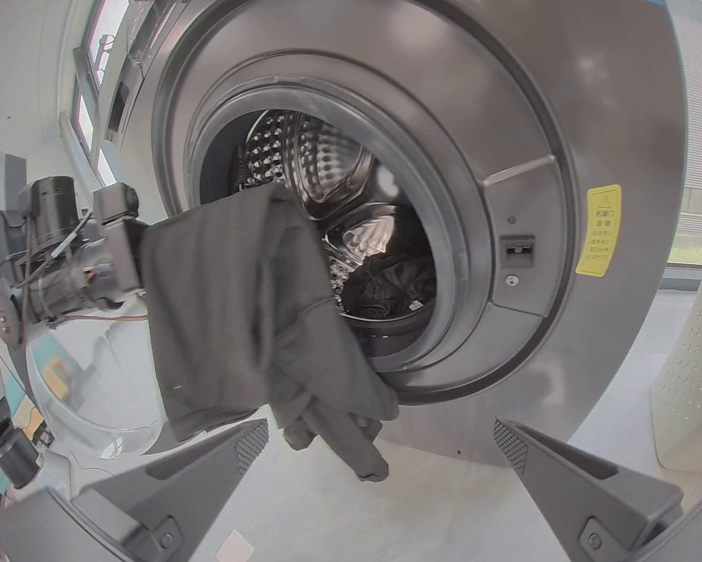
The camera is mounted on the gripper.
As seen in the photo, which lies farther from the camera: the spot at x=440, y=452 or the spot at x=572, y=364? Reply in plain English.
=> Of the spot at x=440, y=452 and the spot at x=572, y=364, the one with the larger depth is the spot at x=440, y=452.
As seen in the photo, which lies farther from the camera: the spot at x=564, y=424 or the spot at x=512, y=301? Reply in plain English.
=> Of the spot at x=564, y=424 and the spot at x=512, y=301, the one with the larger depth is the spot at x=564, y=424.
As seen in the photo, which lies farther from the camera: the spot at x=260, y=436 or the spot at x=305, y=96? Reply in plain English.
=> Of the spot at x=260, y=436 and the spot at x=305, y=96, the one with the larger depth is the spot at x=305, y=96.
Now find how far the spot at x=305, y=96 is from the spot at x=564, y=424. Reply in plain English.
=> As the crow flies, the spot at x=564, y=424 to the spot at x=305, y=96 is 385 mm.
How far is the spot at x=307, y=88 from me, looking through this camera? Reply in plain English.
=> The estimated depth of the spot at x=307, y=88 from the camera is 128 mm.
